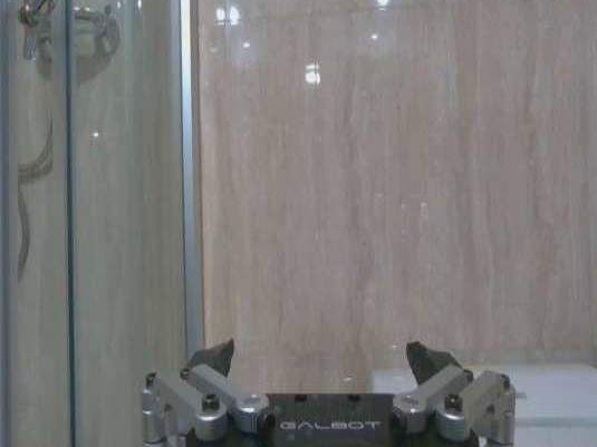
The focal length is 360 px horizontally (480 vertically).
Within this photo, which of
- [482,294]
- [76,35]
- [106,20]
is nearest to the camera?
[76,35]

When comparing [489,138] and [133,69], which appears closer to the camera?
[133,69]

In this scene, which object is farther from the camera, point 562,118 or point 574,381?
point 562,118

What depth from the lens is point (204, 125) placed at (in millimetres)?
882

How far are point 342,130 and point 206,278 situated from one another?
1.331ft

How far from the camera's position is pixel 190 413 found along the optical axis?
0.145 metres

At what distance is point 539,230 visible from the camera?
78.5 centimetres

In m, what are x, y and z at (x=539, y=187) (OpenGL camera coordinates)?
(0.532, 0.059, -0.790)

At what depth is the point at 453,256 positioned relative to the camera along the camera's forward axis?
2.626 ft

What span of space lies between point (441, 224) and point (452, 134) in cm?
15.5

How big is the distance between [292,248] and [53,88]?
1.631 feet

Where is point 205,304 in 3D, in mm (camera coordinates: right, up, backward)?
(-219, -145, -853)

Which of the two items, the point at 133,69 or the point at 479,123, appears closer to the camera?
the point at 133,69

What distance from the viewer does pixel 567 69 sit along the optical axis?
31.36 inches

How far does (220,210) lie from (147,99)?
234 mm

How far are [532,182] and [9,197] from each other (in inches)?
36.63

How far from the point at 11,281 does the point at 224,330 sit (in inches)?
17.90

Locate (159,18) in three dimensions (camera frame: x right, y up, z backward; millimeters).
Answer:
(-299, 328, -793)

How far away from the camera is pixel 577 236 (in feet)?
2.547

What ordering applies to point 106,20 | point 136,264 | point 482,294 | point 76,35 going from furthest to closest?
point 482,294 > point 136,264 > point 106,20 > point 76,35

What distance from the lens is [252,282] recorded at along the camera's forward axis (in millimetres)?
842

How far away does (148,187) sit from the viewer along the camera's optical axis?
0.733 m

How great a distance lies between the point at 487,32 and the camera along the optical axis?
2.677 ft
